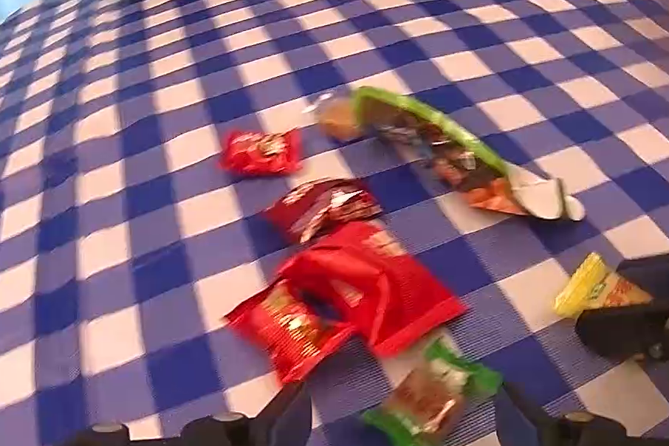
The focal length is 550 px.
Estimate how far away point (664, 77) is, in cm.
31.9
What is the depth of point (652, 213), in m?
0.239
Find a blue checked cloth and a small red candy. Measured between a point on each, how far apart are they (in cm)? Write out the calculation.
Blue checked cloth: pixel (59, 252), depth ≈ 23.5 cm
Small red candy: pixel (252, 152), depth ≈ 25.6 cm
Difference in the image plane ≈ 10.8 cm
Depth difference = 25.6 − 23.5 = 2.1 cm
Straight-line distance = √(difference in the image plane² + depth difference²) = √(10.8² + 2.1²) = 11.0 cm
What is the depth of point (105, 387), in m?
0.188
